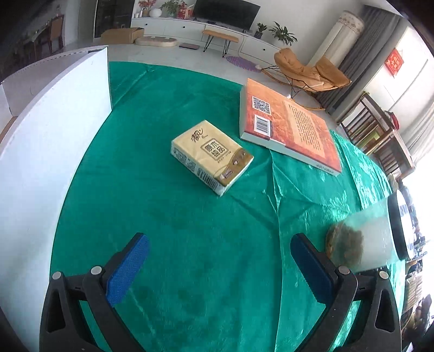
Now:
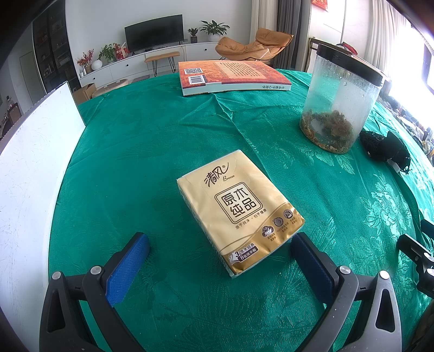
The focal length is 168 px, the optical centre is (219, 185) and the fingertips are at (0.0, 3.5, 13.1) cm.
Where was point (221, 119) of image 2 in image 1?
[268, 204]
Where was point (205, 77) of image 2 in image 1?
[272, 126]
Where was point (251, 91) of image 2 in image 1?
[304, 164]
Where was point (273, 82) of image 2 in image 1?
[327, 165]
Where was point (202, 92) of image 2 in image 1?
[260, 144]
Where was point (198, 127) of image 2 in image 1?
[243, 206]
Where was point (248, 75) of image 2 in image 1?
[311, 144]
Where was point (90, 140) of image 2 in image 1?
[112, 143]
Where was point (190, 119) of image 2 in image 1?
[238, 189]
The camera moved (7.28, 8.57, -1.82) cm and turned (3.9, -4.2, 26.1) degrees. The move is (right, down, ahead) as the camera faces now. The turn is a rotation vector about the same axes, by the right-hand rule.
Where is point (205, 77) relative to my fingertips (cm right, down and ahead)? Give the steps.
Match in image 1: (272, 126)
Lens distortion: too large to triangulate
Estimated depth ≈ 23.9 cm
Right of the camera ≈ -2.3 cm
Down from the camera ≈ -18.4 cm
Offset = (right, down, depth) − fingertips = (-2.3, -18.4, 23.9) − (0.0, 3.5, 13.1) = (-2.3, -21.9, 10.8) cm
Between the fingers? no
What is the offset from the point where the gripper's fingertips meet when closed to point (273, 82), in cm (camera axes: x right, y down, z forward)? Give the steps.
Match in image 1: (327, 165)
Lens distortion: too large to triangulate
Estimated depth ≈ 24.7 cm
Right of the camera ≈ 9.5 cm
Down from the camera ≈ -18.4 cm
Offset = (right, down, depth) − fingertips = (9.5, -18.4, 24.7) − (0.0, 3.5, 13.1) = (9.5, -21.9, 11.6) cm
Between the fingers? no
